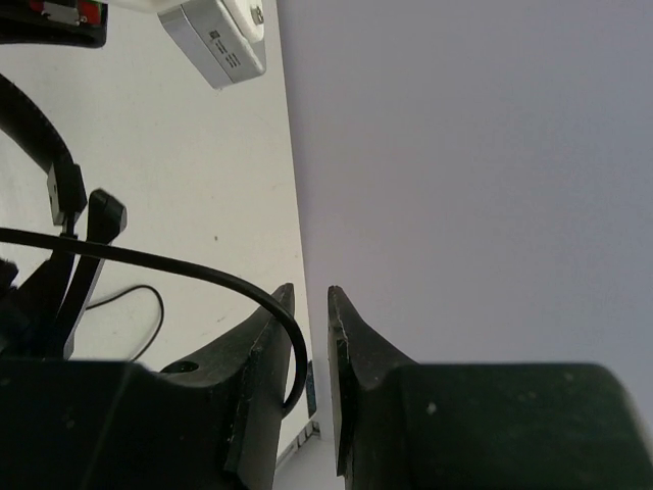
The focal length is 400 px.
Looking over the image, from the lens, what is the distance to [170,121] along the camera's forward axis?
18.87 inches

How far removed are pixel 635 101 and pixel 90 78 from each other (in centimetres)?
62.5

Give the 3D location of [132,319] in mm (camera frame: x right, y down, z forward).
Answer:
(-211, 74, 431)

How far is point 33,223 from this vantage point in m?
0.345

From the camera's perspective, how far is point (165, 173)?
1.547ft

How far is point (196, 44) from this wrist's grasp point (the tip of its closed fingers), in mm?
101

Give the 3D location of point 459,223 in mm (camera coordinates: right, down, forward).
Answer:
(207, -44, 622)

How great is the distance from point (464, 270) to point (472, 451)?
63.6 centimetres

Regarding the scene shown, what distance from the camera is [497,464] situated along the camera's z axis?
31mm

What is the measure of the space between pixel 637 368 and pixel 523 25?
19.46 inches

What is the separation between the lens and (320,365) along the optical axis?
2.594 ft

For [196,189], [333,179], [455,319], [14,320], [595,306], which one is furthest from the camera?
[333,179]

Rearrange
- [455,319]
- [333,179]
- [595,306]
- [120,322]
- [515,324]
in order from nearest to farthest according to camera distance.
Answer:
[120,322] < [595,306] < [515,324] < [455,319] < [333,179]

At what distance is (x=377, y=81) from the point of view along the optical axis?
0.636 metres

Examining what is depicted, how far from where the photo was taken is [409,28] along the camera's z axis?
0.598 meters

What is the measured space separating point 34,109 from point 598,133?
599 mm

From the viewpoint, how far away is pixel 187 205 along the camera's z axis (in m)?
0.502

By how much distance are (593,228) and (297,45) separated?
1.785 feet

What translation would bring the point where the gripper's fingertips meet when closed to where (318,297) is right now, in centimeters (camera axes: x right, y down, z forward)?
(-0.9, 7.2, 61.3)

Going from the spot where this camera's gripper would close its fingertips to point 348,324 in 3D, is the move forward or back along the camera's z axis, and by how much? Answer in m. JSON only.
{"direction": "back", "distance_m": 0.044}

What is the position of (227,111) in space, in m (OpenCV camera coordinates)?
(-0.142, -0.198, 0.567)

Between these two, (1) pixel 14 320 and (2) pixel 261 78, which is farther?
(2) pixel 261 78

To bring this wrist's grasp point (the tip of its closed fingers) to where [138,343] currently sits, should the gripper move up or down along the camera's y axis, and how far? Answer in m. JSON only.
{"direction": "down", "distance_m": 0.085}

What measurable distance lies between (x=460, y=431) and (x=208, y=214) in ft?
1.749

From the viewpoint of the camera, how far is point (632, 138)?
499 millimetres

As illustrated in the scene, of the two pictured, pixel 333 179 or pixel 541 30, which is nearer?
pixel 541 30
